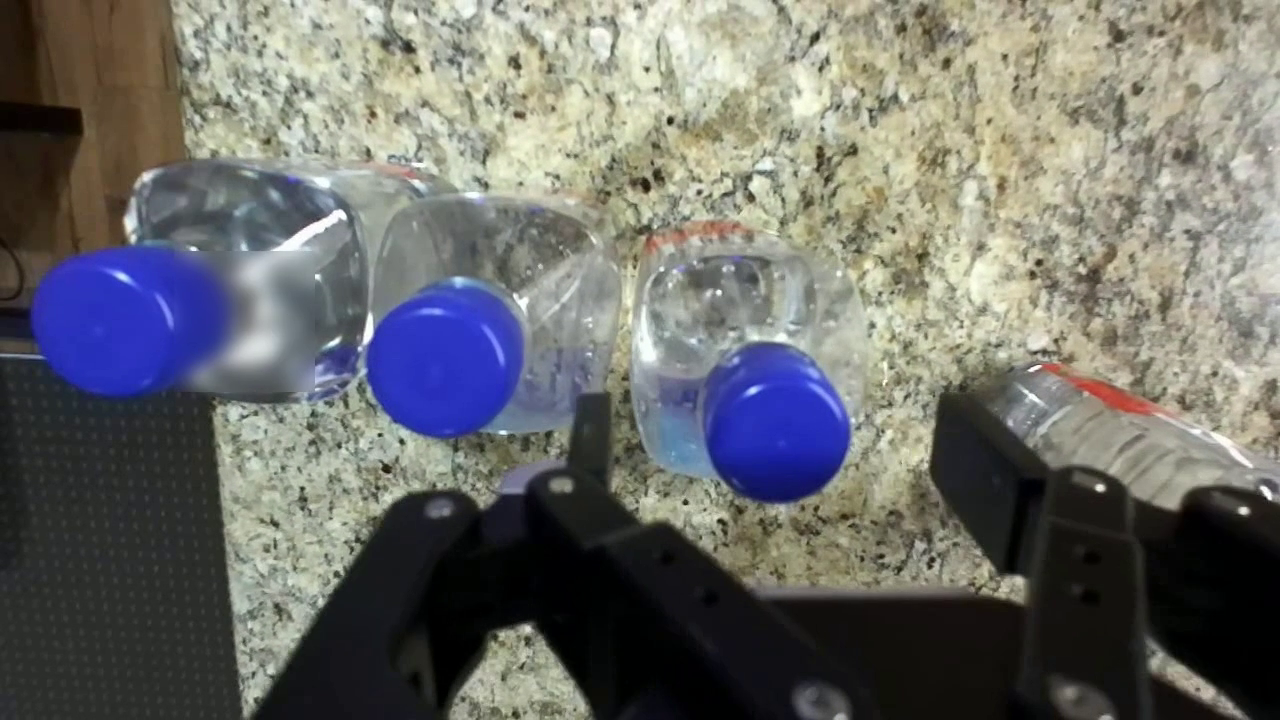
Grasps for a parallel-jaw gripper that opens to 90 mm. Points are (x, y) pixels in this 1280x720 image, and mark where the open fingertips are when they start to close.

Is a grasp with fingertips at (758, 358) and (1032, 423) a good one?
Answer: No

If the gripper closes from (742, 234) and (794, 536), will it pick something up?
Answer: Yes

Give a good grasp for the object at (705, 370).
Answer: [[621, 326], [898, 449]]

